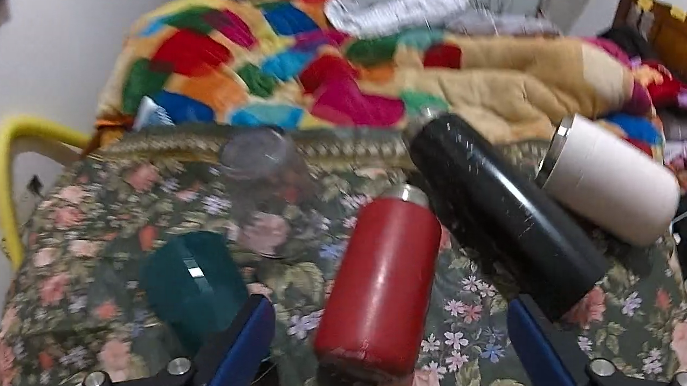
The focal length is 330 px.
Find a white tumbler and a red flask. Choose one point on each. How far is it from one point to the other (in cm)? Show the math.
White tumbler: at (611, 179), depth ≈ 23.6 cm
Red flask: at (382, 284), depth ≈ 17.7 cm
Offset in the image plane ≈ 20.3 cm
Depth offset = 23.6 − 17.7 = 5.9 cm
Straight-line distance = √(offset in the image plane² + depth offset²) = √(20.3² + 5.9²) = 21.1 cm
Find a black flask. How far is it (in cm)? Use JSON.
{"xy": [503, 208], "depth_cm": 22.4}
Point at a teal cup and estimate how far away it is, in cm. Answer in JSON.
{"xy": [190, 284], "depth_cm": 15.8}
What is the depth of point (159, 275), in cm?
15.6
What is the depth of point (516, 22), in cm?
66.5
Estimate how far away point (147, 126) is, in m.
0.42
